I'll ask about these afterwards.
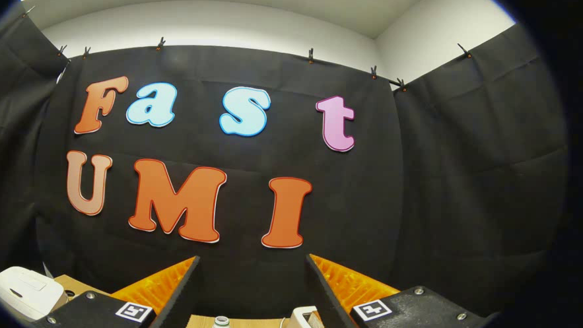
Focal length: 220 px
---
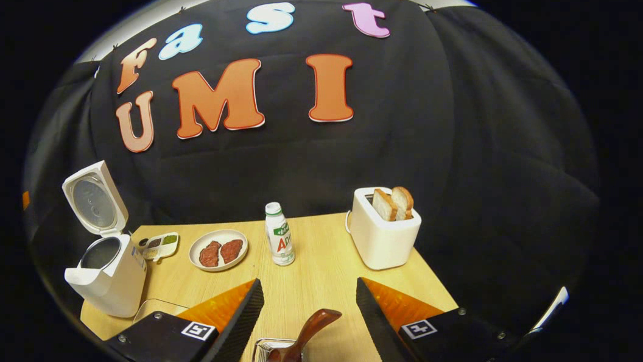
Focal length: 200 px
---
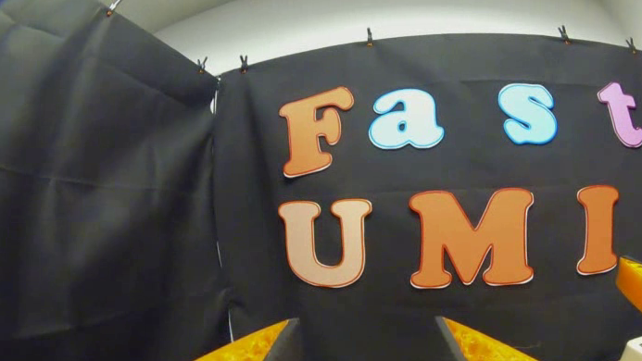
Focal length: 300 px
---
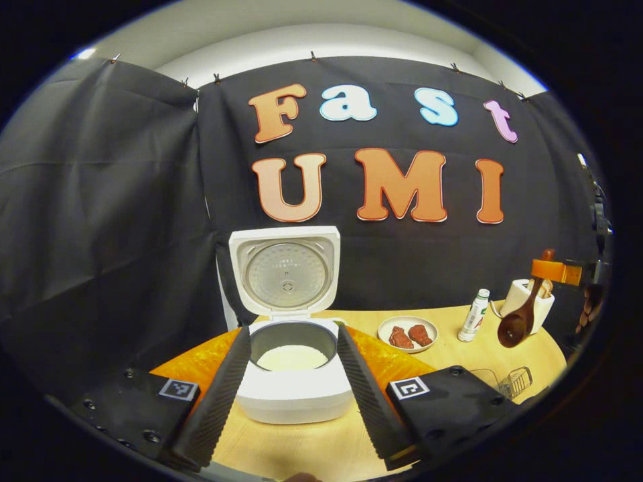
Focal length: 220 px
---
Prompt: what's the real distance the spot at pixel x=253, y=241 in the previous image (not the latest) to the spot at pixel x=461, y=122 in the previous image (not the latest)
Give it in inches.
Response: About 33.1 inches

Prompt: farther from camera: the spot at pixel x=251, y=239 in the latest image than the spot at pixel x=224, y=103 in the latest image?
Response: No

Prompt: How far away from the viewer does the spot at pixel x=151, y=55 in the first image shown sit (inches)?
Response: About 29.4 inches

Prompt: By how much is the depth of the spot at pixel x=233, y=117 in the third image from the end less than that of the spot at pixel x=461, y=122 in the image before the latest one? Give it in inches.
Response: 7.1 inches

